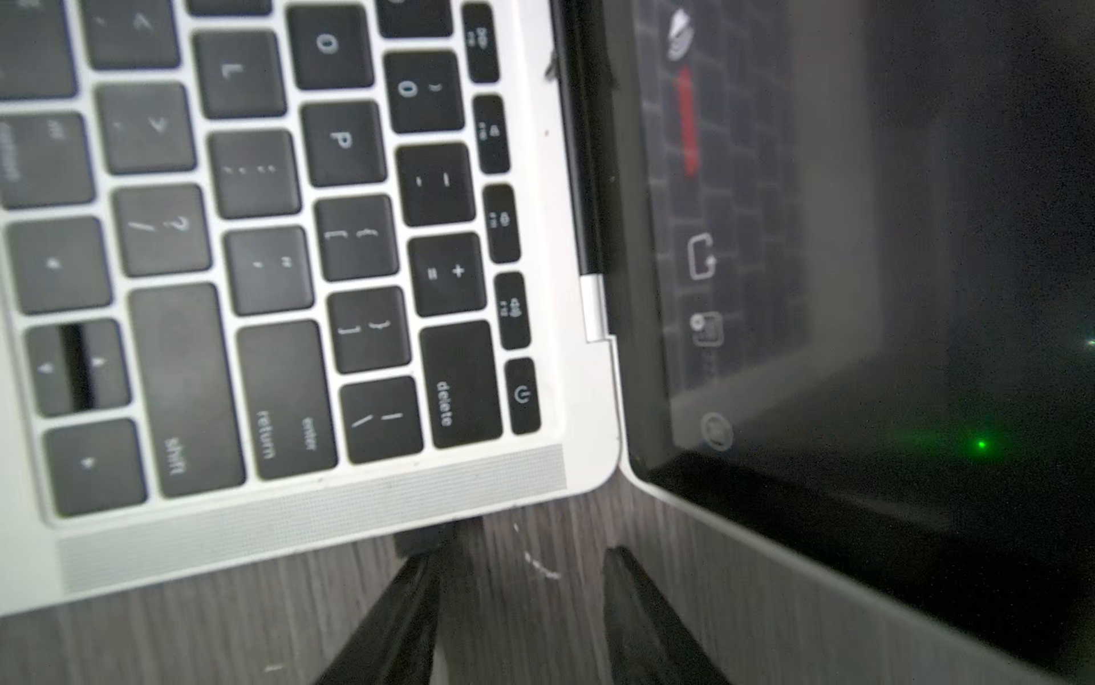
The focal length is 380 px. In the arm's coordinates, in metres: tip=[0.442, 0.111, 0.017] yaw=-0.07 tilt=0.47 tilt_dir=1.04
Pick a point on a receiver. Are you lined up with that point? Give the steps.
Receiver: pixel (423, 537)
Where the gripper would land: (525, 554)
Offset right in the picture ≈ -0.025 m
Offset up in the picture ≈ 0.009 m
Picture right, in the arm's axes = (cos(yaw), sin(yaw)) = (cos(-0.07), sin(-0.07)) = (0.998, -0.070)
Picture up, in the arm's axes = (-sin(yaw), cos(yaw)) = (0.070, 0.998)
Move = offset right * picture right + offset up * picture up = -0.025 * (0.998, -0.070) + 0.009 * (0.070, 0.998) = (-0.024, 0.011) m
New position = tip + move = (0.442, 0.111) + (-0.024, 0.011) = (0.418, 0.122) m
Distance to move = sqrt((-0.024)^2 + 0.011^2) = 0.026 m
Lined up (within 0.02 m)? 0.026 >= 0.02, so no
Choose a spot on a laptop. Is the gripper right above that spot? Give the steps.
Laptop: pixel (307, 515)
Where the gripper would land: (525, 554)
Offset right in the picture ≈ -0.050 m
Offset up in the picture ≈ 0.016 m
Picture right, in the arm's axes = (cos(yaw), sin(yaw)) = (cos(-0.07), sin(-0.07)) = (0.998, -0.070)
Picture up, in the arm's axes = (-sin(yaw), cos(yaw)) = (0.070, 0.998)
Move = offset right * picture right + offset up * picture up = -0.050 * (0.998, -0.070) + 0.016 * (0.070, 0.998) = (-0.049, 0.019) m
New position = tip + move = (0.442, 0.111) + (-0.049, 0.019) = (0.393, 0.130) m
Distance to move = sqrt((-0.049)^2 + 0.019^2) = 0.053 m
Lined up (within 0.02 m)? 0.053 >= 0.02, so no
